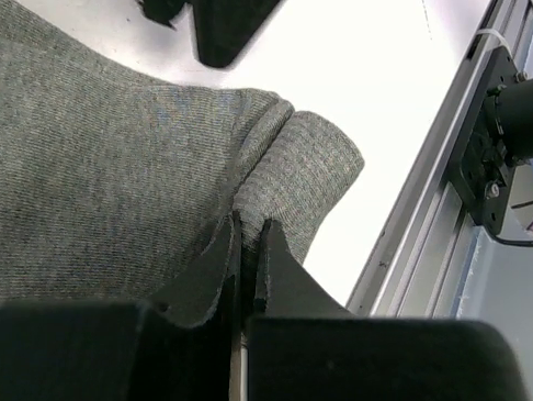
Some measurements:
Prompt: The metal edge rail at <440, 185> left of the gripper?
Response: No

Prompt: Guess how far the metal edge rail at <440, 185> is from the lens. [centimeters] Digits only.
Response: 29.3

